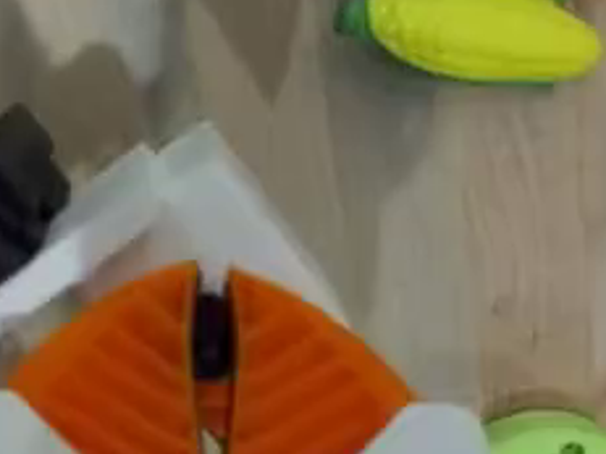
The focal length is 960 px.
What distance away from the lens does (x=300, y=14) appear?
1.129 feet

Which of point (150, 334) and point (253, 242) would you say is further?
point (253, 242)

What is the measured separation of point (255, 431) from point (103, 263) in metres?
0.05

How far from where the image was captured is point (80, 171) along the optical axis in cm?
35.3

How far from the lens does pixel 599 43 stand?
1.114ft

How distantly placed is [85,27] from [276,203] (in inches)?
3.75

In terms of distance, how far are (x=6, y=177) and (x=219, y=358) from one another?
51 millimetres

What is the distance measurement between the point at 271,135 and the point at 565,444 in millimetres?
172

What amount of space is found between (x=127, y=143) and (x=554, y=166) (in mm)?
159

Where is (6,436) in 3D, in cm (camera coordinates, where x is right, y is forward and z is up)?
(-4.5, 14.1, -3.2)

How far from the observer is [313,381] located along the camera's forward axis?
0.17m

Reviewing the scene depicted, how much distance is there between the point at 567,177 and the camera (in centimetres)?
37.3

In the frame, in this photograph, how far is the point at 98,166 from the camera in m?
0.35

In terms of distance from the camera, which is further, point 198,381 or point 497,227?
point 497,227

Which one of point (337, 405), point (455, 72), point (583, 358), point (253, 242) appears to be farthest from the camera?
point (583, 358)

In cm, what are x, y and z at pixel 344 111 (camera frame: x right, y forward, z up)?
(1.4, 35.7, 4.2)

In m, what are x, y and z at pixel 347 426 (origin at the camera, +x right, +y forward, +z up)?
(0.007, 0.157, -0.033)

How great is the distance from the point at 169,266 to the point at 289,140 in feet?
0.60

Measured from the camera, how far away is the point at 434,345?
15.37 inches

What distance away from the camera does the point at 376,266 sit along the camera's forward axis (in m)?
0.38

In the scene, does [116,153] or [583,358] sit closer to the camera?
[116,153]

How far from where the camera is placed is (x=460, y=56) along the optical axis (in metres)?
0.33

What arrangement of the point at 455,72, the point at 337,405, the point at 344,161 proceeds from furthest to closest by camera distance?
the point at 344,161 → the point at 455,72 → the point at 337,405
